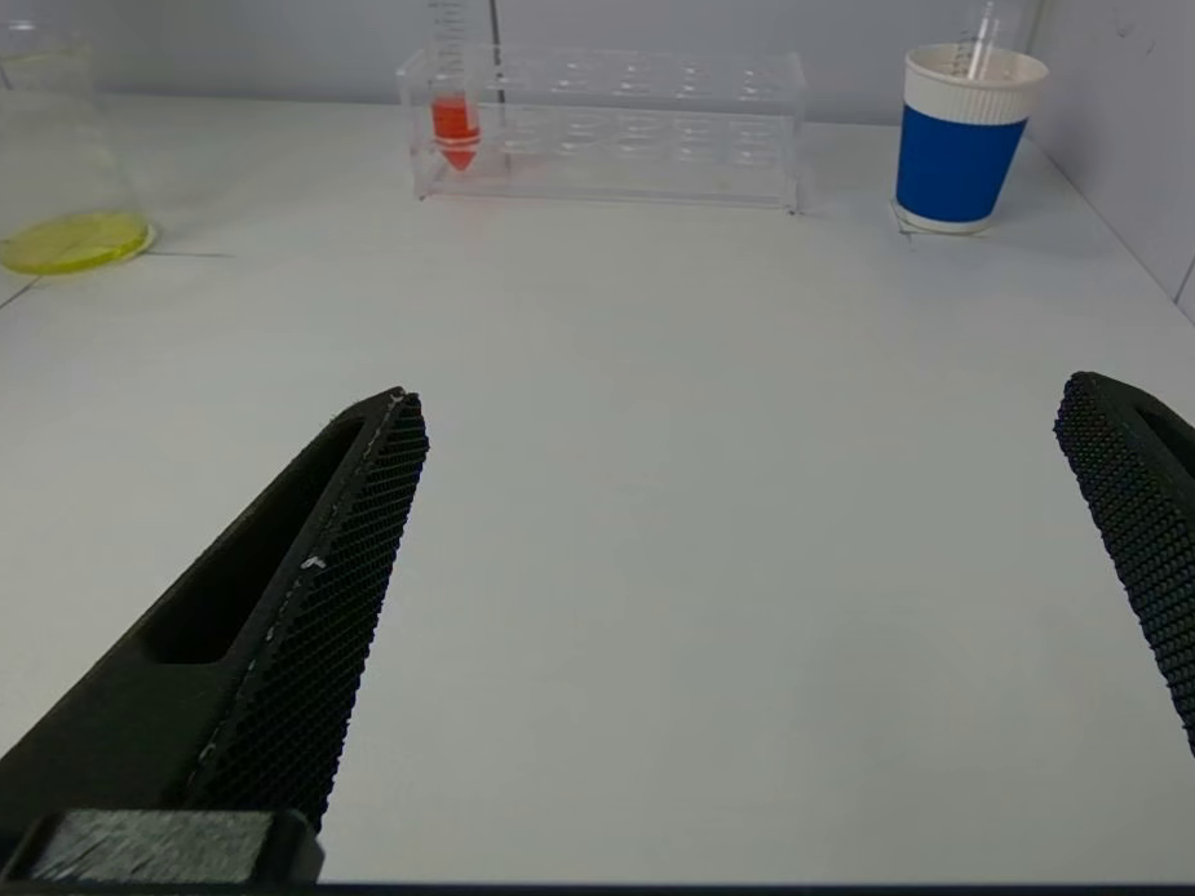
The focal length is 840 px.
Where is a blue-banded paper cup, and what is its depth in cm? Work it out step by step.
Location: (965, 112)
Edge pixels: (953, 232), (975, 79)
Size in pixels = sqrt((975 - 953)**2 + (232 - 79)**2) = 155 px
True size ~ 8.9 cm
Depth = focal length * true size / size in pixels = 840 * 8.9 / 155 = 48.2 cm
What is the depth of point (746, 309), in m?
0.425
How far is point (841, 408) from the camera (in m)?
0.362
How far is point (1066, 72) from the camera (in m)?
0.585
